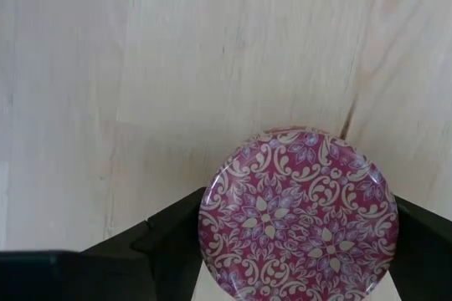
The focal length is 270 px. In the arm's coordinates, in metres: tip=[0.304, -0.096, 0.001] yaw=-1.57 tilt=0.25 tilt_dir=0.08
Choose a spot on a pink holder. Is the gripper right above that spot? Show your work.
Pink holder: pixel (298, 212)
Going straight down, the gripper lands at: (290, 200)
Error right in the image ≈ 0.000 m
Error up in the image ≈ 0.004 m
Image right, in the arm's axes = (cos(yaw), sin(yaw)) = (cos(-1.57), sin(-1.57)) = (0.001, -1.000)
Image up, in the arm's axes = (-sin(yaw), cos(yaw)) = (1.000, 0.001)
Move = error right × image right + error up × image up = 0.000 × (0.001, -1.000) + 0.004 × (1.000, 0.001) = (0.004, 0.000) m
New position = tip + move = (0.304, -0.096) + (0.004, 0.000) = (0.308, -0.096) m
Distance to move = √(0.004² + 0.000²) = 0.004 m
Lined up (within 0.02 m)? 0.004 < 0.02, so yes
